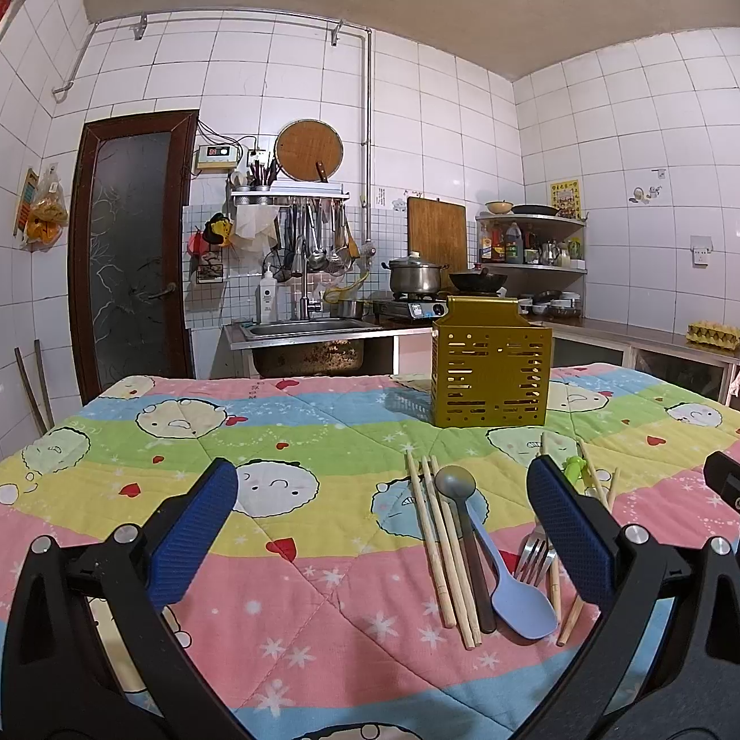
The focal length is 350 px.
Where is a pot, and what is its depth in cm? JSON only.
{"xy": [415, 276], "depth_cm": 157.0}
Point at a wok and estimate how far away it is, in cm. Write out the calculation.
Position in the image: (477, 279)
Edge pixels: (449, 279), (506, 280)
Size in pixels = √((506 - 449)² + (280 - 279)²) = 57 px
Real size ≈ 30.4 cm
Depth = focal length · real size / size in pixels = 350 · 30.4 / 57 = 186.7 cm
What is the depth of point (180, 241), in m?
1.408
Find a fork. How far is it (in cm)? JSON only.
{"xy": [533, 561], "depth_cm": 19.3}
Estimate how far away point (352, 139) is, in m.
1.671
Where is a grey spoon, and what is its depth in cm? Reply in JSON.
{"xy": [456, 484], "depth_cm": 27.8}
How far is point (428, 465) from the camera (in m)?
0.344
